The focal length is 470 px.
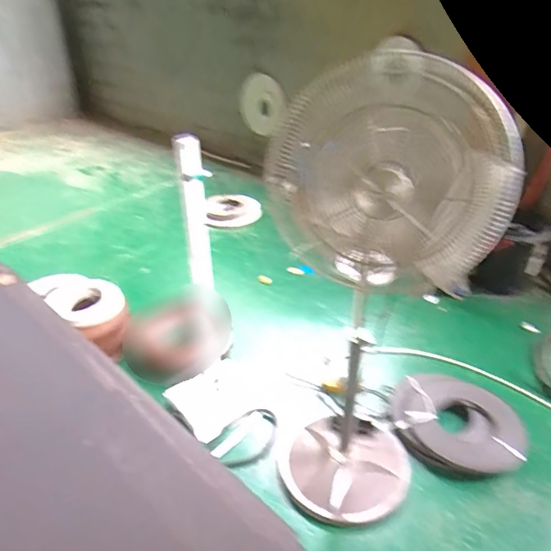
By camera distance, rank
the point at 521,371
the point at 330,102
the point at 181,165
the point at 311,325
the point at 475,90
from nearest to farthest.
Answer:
the point at 475,90, the point at 330,102, the point at 181,165, the point at 521,371, the point at 311,325

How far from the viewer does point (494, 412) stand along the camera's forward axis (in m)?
1.65

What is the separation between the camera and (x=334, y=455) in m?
1.53

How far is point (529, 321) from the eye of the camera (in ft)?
7.01

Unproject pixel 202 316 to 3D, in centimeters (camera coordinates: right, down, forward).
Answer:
(-30.2, 17.2, 195.2)

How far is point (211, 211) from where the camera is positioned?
2.80 metres

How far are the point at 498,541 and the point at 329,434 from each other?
595 millimetres

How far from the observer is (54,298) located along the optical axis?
1.93 meters

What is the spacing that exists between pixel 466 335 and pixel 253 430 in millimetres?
1138

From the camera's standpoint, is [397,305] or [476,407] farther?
[397,305]

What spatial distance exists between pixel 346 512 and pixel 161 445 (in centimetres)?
106.6

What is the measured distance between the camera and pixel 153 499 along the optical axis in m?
0.56

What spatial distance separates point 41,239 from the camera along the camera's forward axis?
2.37 m

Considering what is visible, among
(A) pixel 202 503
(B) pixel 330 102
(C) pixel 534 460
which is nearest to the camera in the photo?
(A) pixel 202 503

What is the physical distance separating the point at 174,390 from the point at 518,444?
1237 millimetres

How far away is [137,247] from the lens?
281.9 cm

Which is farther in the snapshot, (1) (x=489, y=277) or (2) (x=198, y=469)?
(1) (x=489, y=277)

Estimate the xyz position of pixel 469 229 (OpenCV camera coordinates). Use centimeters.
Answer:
(40.2, -9.4, 97.3)

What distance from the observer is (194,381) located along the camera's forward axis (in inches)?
70.90

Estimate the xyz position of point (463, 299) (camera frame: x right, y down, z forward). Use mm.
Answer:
(941, 121, 2348)

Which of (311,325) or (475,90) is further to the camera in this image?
(311,325)

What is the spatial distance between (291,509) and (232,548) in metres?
1.03

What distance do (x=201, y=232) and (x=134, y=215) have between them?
127.1cm
